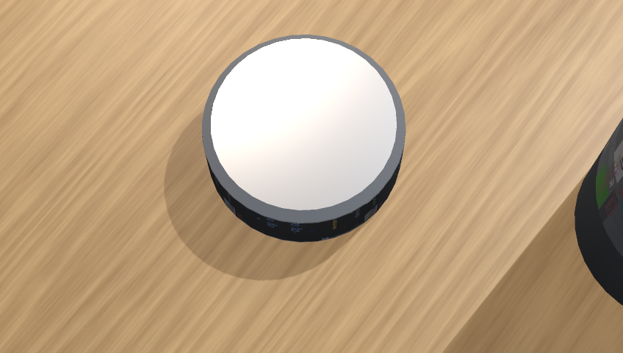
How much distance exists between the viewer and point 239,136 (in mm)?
463

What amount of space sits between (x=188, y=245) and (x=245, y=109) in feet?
0.212

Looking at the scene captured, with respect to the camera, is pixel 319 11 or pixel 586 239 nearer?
pixel 586 239

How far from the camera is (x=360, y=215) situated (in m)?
0.468

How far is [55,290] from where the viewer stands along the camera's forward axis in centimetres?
47.7

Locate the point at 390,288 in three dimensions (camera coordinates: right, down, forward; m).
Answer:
(0.033, 0.047, 0.477)

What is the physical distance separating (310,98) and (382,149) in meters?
0.037

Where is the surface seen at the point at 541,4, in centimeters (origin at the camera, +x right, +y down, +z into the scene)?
(10.7, -8.0, 52.3)

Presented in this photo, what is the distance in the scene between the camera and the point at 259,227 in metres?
0.475

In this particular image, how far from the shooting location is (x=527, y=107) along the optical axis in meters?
0.505

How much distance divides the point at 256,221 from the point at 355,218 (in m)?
0.041

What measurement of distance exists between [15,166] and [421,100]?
0.183 meters

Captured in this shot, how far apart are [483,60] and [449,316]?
0.395 feet

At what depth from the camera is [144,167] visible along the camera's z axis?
496 millimetres

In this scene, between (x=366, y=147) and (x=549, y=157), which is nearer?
(x=366, y=147)

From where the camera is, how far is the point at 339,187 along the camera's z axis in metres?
0.455

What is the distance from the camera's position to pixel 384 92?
47.0 centimetres

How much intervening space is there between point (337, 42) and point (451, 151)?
2.79 inches

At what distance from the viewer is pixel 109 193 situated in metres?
0.492

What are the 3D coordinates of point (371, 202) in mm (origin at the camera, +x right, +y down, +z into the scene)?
(25, 11, 463)
